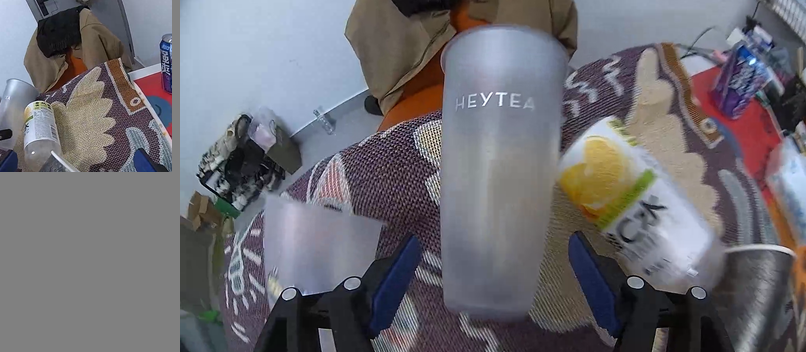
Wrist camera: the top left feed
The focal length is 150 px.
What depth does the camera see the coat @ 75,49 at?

73.0 cm

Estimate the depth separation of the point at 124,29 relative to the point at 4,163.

144.9 cm

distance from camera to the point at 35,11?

126.3 cm

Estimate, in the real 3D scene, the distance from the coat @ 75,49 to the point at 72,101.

47.6 cm

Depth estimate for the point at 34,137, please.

20.1 cm

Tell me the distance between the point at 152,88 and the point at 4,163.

30.6 cm

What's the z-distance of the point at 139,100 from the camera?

27.1 cm

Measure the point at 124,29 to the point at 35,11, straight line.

95.4 cm

